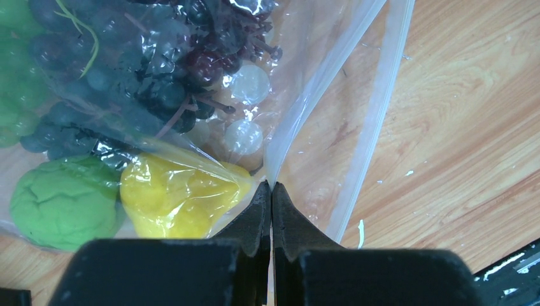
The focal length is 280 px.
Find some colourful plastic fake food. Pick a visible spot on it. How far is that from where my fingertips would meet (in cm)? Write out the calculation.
Where the fingertips would meet: pixel (272, 188), depth ~ 14.9 cm
Colourful plastic fake food: pixel (179, 194), depth ~ 17.8 cm
Forward = object depth - fingertip depth = 17.8 - 14.9 = 2.9 cm
Right of the fingertips ~ -6.1 cm
Down from the fingertips ~ 0.7 cm
Straight-line distance = sqrt(forward**2 + right**2 + down**2) = sqrt(2.9**2 + (-6.1)**2 + 0.7**2) = 6.8 cm
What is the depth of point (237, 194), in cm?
19.8
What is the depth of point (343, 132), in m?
0.222
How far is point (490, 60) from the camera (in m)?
0.207
